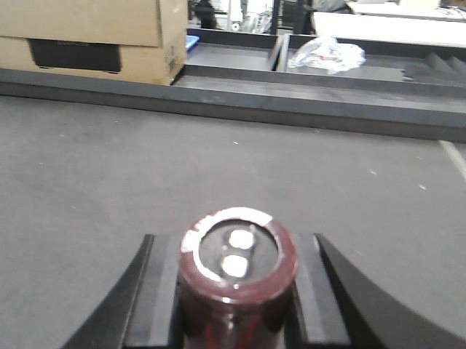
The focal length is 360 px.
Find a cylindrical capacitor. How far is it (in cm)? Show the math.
Location: (238, 264)
Edge pixels: (180, 278), (294, 278)
Apparent span = 294 - 180 = 114 px
Real span ~ 2.8 cm
Distance = focal length * real span / apparent span = 360 * 2.8 / 114 = 8.8 cm
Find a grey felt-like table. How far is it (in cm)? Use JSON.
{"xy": [110, 167], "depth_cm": 73.5}
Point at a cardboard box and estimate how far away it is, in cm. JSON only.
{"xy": [88, 37], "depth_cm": 89.9}
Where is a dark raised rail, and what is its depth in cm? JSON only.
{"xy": [291, 109], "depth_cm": 88.3}
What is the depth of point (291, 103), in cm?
87.5
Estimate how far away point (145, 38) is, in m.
0.887
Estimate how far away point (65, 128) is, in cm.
86.1
